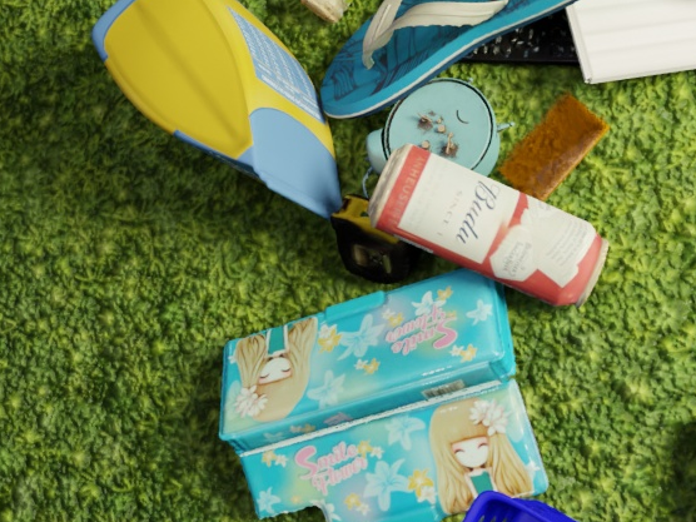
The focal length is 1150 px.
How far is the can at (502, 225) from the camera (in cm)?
83.2
